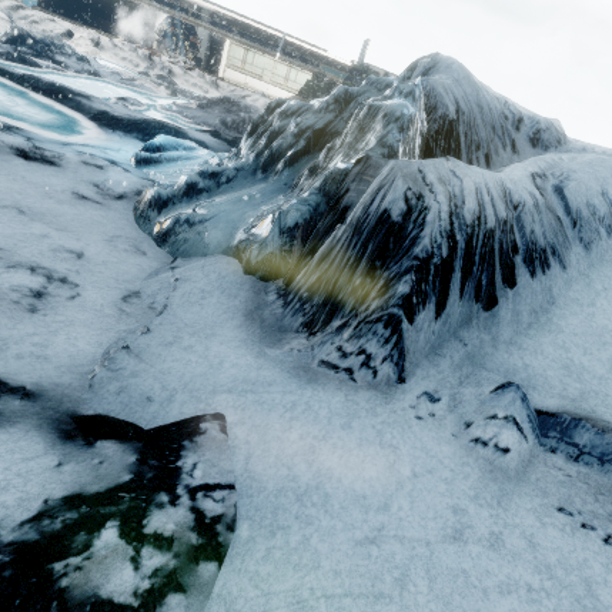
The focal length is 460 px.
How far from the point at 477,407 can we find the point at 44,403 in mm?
4420

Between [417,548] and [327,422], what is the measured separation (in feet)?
4.85

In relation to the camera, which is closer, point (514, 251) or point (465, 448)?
point (465, 448)

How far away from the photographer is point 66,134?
14.8 m

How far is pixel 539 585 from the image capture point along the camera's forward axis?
3.17m

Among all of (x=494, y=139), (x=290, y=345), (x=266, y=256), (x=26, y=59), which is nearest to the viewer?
(x=290, y=345)

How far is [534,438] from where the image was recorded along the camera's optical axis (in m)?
4.40

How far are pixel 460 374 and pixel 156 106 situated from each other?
79.0 ft

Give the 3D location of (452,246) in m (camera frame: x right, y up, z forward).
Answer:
(1.73, 0.68, 5.47)

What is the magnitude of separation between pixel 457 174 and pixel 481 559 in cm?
447

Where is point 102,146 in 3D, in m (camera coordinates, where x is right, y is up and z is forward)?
(-6.31, 4.86, 14.62)

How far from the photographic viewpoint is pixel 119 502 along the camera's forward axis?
11.5 feet

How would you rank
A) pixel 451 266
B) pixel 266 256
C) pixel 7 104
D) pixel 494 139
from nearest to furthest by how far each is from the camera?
pixel 451 266 → pixel 266 256 → pixel 494 139 → pixel 7 104

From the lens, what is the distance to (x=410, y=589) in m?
3.19

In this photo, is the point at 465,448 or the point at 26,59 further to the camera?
the point at 26,59

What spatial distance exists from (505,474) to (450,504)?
0.71 m

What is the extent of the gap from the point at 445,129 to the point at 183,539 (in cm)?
881

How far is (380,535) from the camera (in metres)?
3.59

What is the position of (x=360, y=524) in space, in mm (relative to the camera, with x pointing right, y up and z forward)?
(454, -1834, 3663)

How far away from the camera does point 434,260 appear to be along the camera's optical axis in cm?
537

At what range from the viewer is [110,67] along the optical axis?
30.4 meters

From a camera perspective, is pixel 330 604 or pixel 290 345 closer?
pixel 330 604

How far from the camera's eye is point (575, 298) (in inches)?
248
